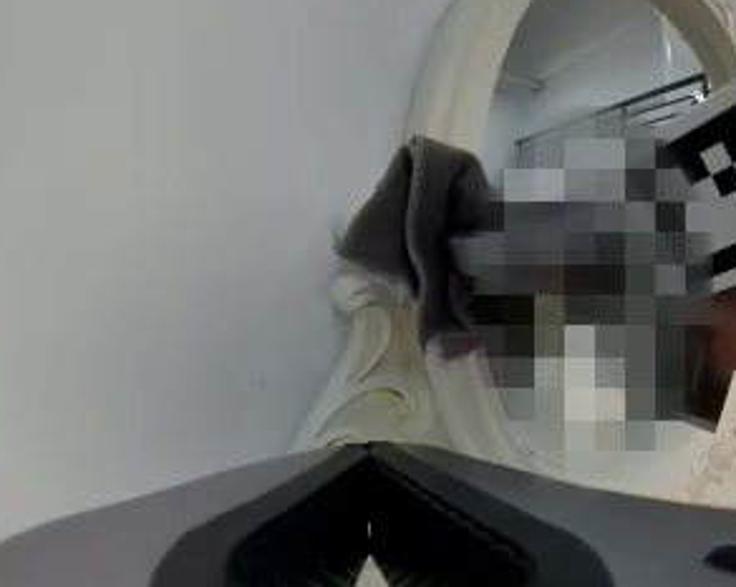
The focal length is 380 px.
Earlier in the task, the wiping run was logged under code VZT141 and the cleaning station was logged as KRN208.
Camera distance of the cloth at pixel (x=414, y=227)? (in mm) 210 millimeters.
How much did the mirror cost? The photo can't tell us what the mirror cost.
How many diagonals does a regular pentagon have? A regular pentagon has five diagonals.
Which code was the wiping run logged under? The wiping run was logged under code VZT141.
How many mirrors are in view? One
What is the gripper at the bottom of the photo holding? Nothing that can be seen
